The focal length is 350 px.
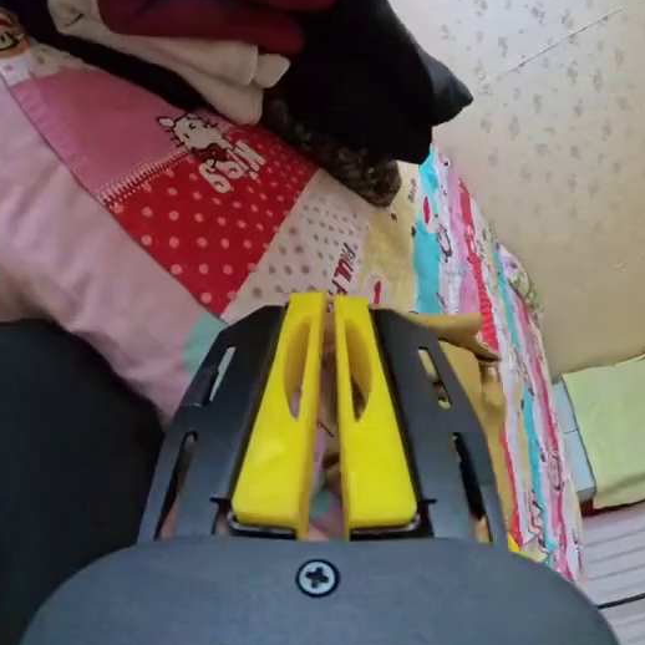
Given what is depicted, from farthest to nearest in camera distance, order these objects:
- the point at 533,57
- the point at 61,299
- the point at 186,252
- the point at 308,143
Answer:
the point at 533,57 > the point at 308,143 > the point at 186,252 > the point at 61,299

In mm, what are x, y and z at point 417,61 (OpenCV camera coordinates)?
(121, -332, 363)

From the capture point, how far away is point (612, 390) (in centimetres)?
223.4

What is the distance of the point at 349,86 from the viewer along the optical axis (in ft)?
1.328

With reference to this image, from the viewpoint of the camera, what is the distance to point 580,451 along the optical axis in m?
2.118

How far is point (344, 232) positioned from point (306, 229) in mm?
102

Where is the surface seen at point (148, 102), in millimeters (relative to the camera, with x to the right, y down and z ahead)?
(-181, -223, 292)

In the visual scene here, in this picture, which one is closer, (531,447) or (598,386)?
(531,447)

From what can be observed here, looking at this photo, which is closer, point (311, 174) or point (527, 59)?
point (311, 174)

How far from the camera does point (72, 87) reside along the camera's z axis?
0.692ft

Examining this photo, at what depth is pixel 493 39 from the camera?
1.292 m

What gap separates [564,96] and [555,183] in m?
0.518

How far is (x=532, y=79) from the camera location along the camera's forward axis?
1363 mm

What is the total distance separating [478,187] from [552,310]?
1.110m

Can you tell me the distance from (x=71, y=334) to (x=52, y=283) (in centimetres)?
4.1

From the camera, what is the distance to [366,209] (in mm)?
612

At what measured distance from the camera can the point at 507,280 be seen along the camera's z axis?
178.2cm

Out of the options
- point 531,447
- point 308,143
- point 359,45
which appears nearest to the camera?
point 359,45

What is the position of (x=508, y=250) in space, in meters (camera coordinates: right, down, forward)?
(1.194, -0.450, 2.031)

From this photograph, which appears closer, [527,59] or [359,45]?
[359,45]

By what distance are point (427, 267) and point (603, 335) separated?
2.469 m

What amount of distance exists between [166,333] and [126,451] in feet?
0.300

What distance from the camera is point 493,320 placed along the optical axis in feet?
3.697
